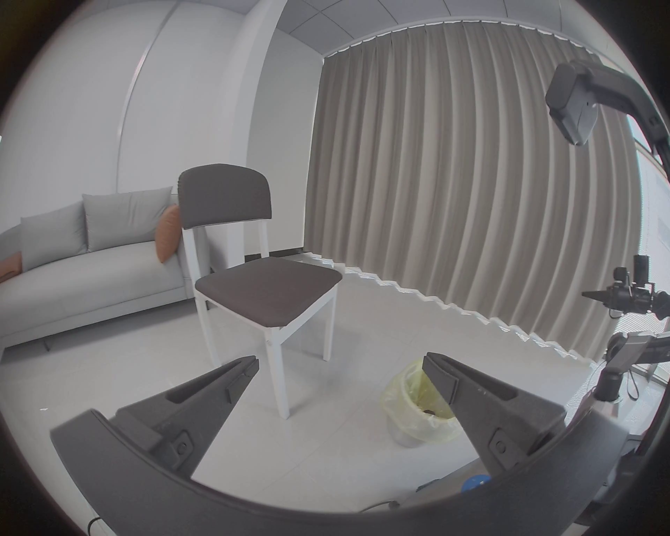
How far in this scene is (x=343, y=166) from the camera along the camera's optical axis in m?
1.827

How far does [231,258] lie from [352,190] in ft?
4.589

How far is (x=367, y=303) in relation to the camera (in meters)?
1.368

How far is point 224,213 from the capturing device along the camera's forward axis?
21.25 inches

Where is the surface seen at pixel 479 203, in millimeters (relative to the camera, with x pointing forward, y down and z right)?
(1114, -499, 1109)

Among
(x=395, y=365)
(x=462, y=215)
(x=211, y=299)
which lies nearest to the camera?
(x=211, y=299)

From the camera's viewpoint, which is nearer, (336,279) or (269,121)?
(336,279)

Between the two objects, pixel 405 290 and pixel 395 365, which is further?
pixel 405 290

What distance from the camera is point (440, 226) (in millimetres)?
1327

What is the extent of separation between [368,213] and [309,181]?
3.238 feet

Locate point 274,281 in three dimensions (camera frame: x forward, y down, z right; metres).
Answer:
(0.536, 0.038, -0.185)

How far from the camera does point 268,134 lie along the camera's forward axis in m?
1.627

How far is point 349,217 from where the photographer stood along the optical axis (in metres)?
1.945

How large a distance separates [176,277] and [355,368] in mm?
1054

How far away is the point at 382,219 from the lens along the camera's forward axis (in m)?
1.727

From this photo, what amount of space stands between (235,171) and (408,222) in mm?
1420

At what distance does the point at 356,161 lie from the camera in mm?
1752

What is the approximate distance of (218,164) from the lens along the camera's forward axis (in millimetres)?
493

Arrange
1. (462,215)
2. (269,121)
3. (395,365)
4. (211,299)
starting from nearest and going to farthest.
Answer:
(211,299) → (395,365) → (462,215) → (269,121)

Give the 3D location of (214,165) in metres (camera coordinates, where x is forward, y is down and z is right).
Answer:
(0.483, -0.344, -0.401)

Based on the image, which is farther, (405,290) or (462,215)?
(405,290)

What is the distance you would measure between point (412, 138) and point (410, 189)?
0.483m

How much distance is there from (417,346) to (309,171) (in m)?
2.268
